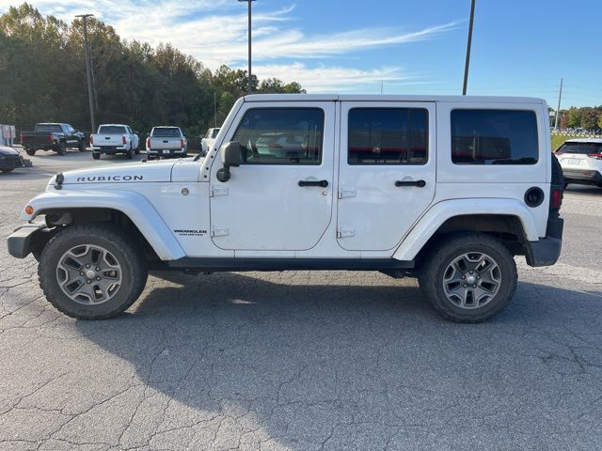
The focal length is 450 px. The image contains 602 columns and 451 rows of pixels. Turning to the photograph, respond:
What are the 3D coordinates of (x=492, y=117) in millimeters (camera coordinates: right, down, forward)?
(1701, -957, 3984)

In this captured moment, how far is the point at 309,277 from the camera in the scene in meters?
5.40

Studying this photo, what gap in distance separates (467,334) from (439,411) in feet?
4.06

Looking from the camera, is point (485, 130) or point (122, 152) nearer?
point (485, 130)

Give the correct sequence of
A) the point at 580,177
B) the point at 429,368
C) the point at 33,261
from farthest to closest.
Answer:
1. the point at 580,177
2. the point at 33,261
3. the point at 429,368

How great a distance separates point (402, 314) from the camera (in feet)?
14.2

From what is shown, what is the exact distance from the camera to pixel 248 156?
3922mm

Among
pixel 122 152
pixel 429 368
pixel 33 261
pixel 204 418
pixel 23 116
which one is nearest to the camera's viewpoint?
pixel 204 418

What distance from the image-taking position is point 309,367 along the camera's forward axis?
3297 millimetres

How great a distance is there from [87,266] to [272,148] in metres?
1.95

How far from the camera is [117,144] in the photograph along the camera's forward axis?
76.3 feet

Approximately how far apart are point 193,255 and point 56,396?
60.4 inches

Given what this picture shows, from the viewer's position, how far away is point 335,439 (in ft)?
8.34

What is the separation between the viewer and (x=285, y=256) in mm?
4047

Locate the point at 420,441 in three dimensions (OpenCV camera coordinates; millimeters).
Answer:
(678, 1220, 2535)

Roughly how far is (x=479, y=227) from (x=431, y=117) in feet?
3.66

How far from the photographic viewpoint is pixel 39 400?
286cm

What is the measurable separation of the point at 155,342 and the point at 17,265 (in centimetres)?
307

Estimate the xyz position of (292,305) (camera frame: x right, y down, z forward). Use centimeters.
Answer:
(-9, 80, 448)

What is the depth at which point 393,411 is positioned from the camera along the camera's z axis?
281cm

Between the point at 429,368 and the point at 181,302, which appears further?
the point at 181,302

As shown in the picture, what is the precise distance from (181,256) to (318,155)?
151 centimetres
